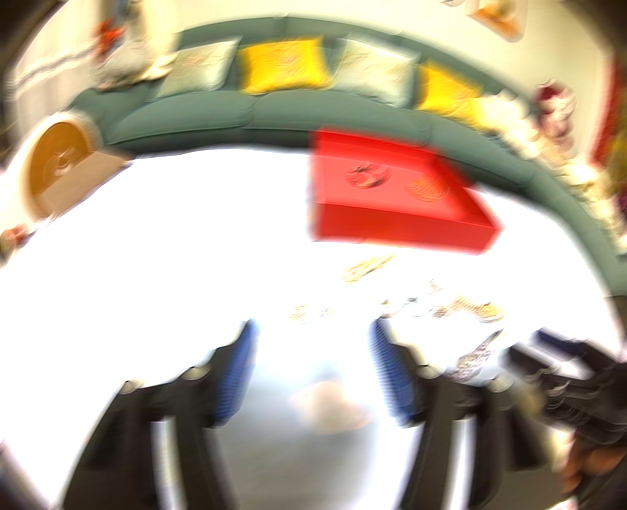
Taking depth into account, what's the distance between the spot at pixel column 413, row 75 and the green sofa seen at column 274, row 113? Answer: 91.3 cm
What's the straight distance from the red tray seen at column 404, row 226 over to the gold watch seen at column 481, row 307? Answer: 12.3 cm
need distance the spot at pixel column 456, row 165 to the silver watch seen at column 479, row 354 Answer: 95.0 cm
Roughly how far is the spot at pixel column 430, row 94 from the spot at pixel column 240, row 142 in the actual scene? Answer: 102.8 cm
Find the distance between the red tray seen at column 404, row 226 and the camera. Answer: 24.1 cm
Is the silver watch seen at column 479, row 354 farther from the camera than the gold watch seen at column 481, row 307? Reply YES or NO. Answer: NO
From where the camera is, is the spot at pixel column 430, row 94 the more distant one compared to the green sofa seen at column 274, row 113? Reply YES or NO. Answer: YES
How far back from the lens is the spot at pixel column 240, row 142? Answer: 83.9 cm
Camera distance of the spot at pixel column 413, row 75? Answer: 99.2 cm
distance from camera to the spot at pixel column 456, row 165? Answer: 84.8 cm
